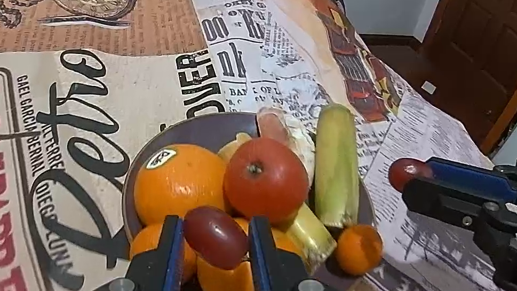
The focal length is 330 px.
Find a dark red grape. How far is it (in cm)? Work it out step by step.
Position in the image: (212, 237)
Opposite edges: (189, 211), (240, 262)
Span in pixels = √((240 − 189)² + (262 − 211)²) = 72 px
Real span ≈ 2.7 cm
Distance = focal length × real span ÷ span in pixels = 330 × 2.7 ÷ 72 = 12.4 cm
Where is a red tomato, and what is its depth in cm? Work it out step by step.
Position in the image: (265, 177)
Opposite edges: (229, 160), (303, 203)
Span in pixels = √((303 − 229)² + (203 − 160)²) = 86 px
Real span ≈ 4.9 cm
Distance = focal length × real span ÷ span in pixels = 330 × 4.9 ÷ 86 = 18.8 cm
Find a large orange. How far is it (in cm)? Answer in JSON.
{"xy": [177, 182], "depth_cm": 19.3}
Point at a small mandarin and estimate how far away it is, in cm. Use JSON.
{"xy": [360, 249], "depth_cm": 19.0}
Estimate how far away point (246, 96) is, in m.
0.356
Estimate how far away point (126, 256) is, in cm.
20.5
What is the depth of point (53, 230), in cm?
20.8
